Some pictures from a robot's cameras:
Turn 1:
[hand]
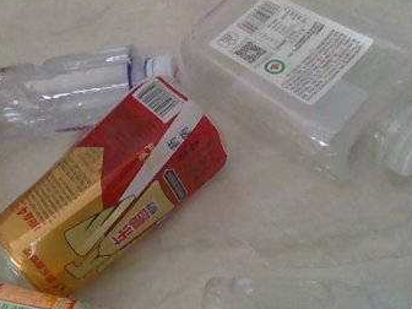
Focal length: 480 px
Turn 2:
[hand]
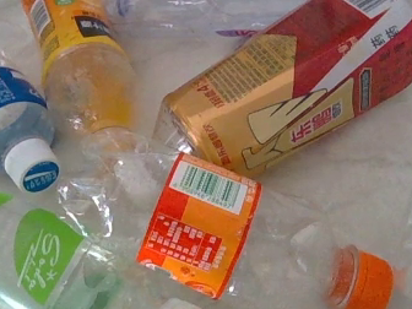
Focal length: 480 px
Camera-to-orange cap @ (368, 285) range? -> 0.225 m or so.
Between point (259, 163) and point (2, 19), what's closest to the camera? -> Point (259, 163), by the look of it.
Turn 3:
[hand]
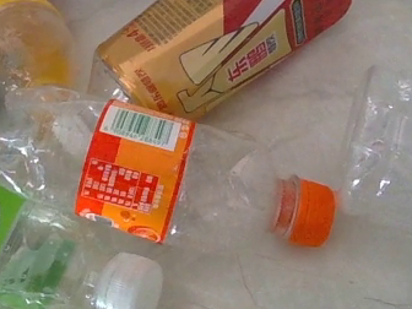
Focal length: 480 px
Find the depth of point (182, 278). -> Roughly 0.249 m.
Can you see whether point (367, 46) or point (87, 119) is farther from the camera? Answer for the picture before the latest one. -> It would be point (87, 119).
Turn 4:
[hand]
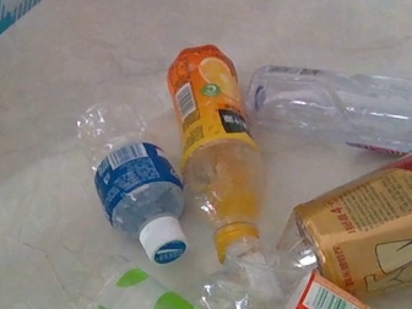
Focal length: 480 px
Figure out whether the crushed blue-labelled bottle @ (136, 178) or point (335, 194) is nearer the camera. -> Point (335, 194).
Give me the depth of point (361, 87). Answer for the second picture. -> Estimated at 0.267 m.
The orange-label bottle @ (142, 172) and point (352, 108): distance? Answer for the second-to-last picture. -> ~0.132 m
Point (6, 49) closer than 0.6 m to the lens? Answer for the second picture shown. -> yes
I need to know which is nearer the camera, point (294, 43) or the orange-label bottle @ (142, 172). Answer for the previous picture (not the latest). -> The orange-label bottle @ (142, 172) is nearer.
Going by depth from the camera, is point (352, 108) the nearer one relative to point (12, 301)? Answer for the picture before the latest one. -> no
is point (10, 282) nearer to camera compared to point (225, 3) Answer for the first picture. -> yes
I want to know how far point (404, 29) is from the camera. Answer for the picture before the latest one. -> About 0.286 m from the camera.
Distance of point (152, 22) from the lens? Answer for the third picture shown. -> I'd estimate 0.247 m.
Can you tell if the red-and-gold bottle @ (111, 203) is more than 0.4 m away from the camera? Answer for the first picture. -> no
